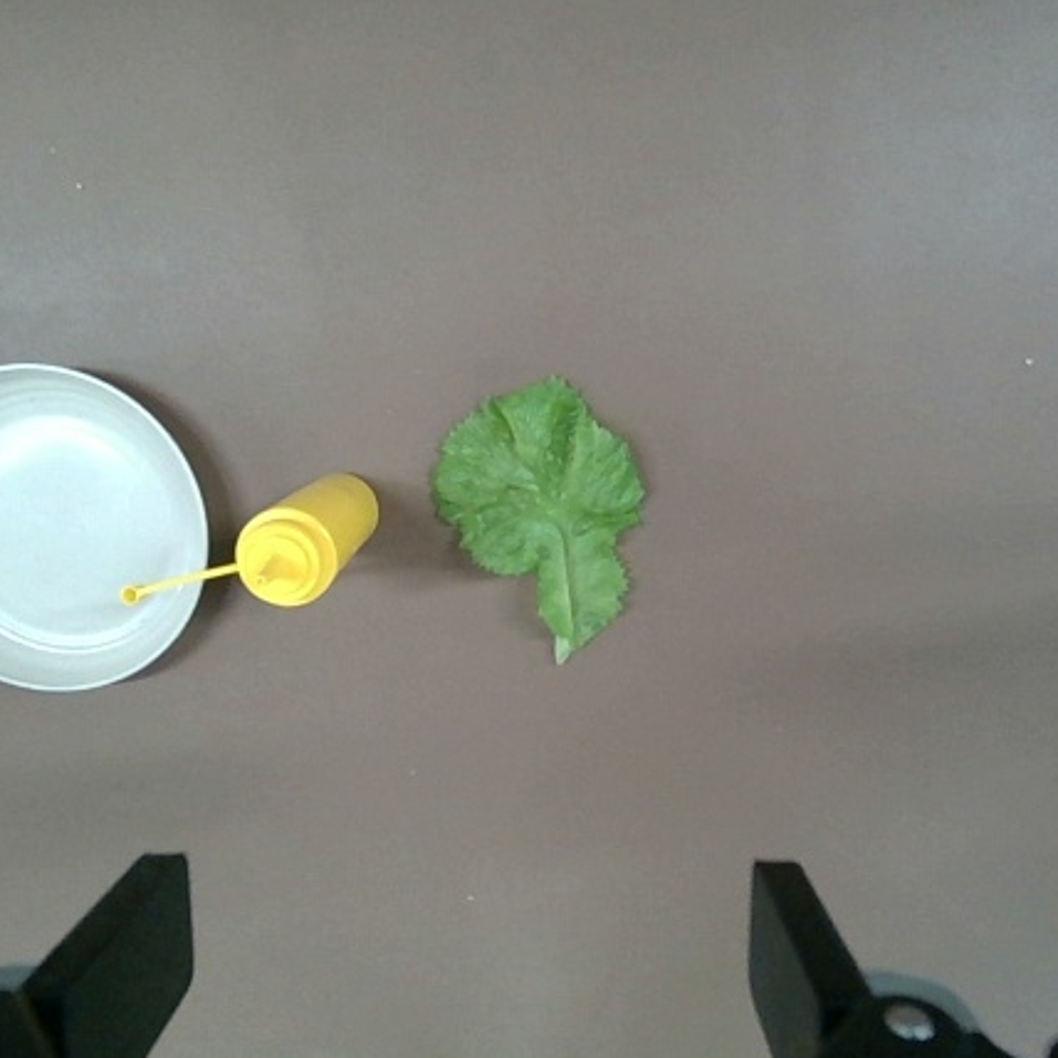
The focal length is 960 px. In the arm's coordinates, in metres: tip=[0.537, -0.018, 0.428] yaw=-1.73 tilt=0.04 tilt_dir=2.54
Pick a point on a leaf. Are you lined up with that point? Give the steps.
Leaf: at (540, 488)
Spot straight below the gripper: (530, 529)
Offset right in the image ≈ 0.005 m
Offset up in the image ≈ 0.024 m
Image right, in the arm's axes = (cos(yaw), sin(yaw)) = (cos(-1.73), sin(-1.73)) = (-0.159, -0.987)
Image up, in the arm's axes = (-sin(yaw), cos(yaw)) = (0.987, -0.159)
Move = offset right × image right + offset up × image up = 0.005 × (-0.159, -0.987) + 0.024 × (0.987, -0.159) = (0.023, -0.009) m
Target = tip + move = (0.537, -0.018) + (0.023, -0.009) = (0.560, -0.027) m
Distance to move = √(0.023² + (-0.009)²) = 0.025 m
Lined up (within 0.02 m)? 0.025 ≥ 0.02, so no
